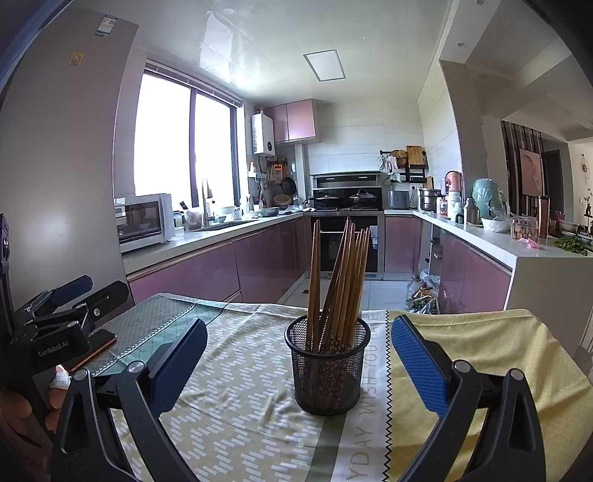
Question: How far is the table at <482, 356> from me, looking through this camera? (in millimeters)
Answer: Depth: 238 millimeters.

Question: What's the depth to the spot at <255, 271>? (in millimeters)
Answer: Depth: 1599 millimeters.

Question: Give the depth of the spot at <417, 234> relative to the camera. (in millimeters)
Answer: It's 2205 millimeters away.

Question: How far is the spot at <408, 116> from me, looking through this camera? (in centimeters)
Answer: Depth: 231.7 centimeters.

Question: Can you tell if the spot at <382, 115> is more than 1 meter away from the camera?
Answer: Yes

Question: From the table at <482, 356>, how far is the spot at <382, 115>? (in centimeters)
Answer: Somewhere around 308.4 centimeters.

